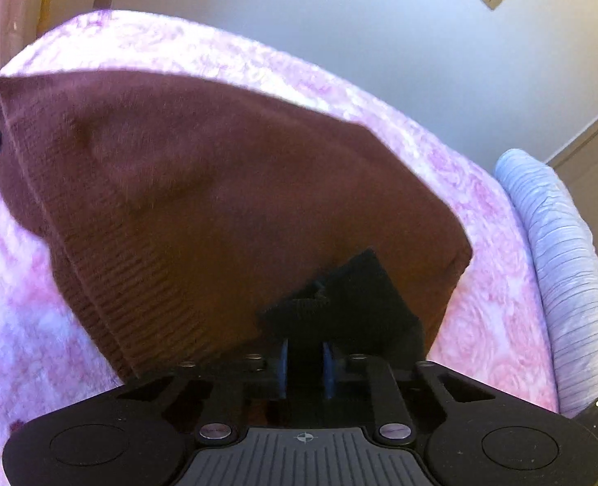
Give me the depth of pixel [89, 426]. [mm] Its depth is about 48 mm.
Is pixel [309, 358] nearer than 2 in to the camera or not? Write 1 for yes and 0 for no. 0
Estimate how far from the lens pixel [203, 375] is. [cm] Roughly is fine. Somewhere near 7 cm.
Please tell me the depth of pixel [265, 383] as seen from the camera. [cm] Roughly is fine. Roughly 7 cm from the viewpoint.
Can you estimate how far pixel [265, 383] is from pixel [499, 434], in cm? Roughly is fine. Straight line: 6 cm.
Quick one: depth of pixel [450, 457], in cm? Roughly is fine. Approximately 4 cm.
